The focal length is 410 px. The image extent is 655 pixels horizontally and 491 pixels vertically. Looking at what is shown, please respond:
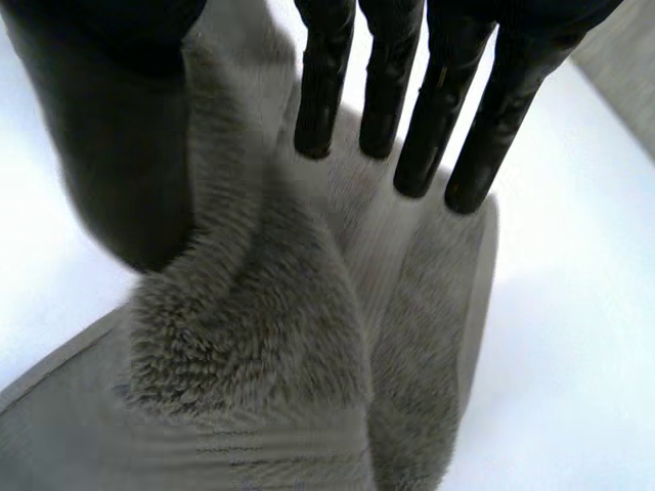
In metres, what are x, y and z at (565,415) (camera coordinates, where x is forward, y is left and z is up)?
(0.271, -0.164, -0.118)

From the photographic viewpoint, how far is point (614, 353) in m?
0.320

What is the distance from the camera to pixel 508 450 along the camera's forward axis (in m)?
0.242

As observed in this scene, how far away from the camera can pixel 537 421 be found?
26.0 centimetres

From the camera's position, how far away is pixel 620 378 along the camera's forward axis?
308 mm

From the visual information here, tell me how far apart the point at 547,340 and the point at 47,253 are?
322 mm

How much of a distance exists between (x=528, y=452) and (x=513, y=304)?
0.100 meters

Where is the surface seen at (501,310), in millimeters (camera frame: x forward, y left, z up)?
(291, -129, -50)

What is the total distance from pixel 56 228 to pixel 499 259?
29.3cm

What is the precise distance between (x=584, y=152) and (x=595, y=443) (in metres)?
0.330

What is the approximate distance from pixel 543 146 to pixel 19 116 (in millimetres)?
453

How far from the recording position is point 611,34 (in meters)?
0.539

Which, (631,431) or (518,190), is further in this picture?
(518,190)

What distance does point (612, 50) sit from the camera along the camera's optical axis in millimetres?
541

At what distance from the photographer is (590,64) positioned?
0.566 meters

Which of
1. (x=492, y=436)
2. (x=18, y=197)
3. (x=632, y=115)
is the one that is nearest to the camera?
(x=18, y=197)

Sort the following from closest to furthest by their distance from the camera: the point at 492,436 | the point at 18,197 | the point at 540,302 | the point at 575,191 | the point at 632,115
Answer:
the point at 18,197 < the point at 492,436 < the point at 540,302 < the point at 575,191 < the point at 632,115

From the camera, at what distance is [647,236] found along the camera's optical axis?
429 mm

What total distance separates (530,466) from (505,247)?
0.514 feet

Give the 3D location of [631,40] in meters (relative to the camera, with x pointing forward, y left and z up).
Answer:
(0.523, -0.403, 0.264)

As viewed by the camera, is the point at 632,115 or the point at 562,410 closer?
the point at 562,410

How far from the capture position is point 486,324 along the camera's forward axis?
27.9cm

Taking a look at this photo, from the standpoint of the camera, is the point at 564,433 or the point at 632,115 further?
the point at 632,115
